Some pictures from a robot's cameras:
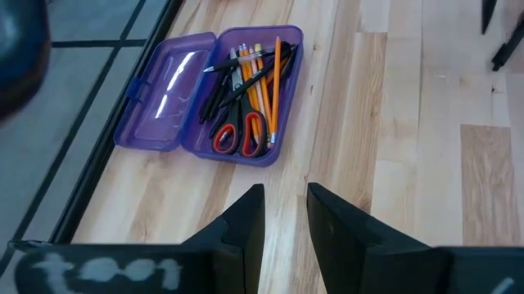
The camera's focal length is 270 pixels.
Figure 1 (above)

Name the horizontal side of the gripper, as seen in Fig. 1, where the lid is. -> Left
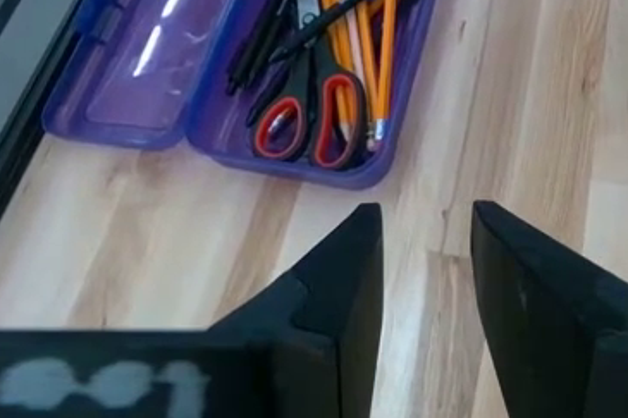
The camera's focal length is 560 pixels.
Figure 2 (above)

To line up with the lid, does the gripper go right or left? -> Left
